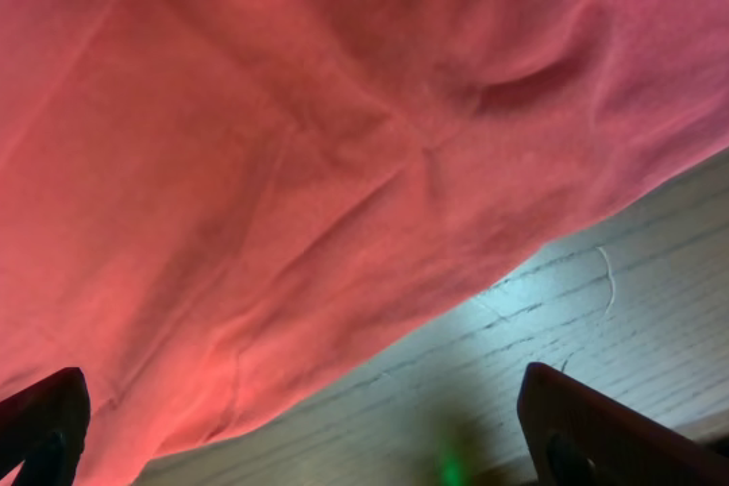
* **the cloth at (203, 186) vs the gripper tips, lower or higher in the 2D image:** higher
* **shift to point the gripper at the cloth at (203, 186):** left by 4 centimetres; up by 1 centimetre
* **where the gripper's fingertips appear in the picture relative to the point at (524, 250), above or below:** below
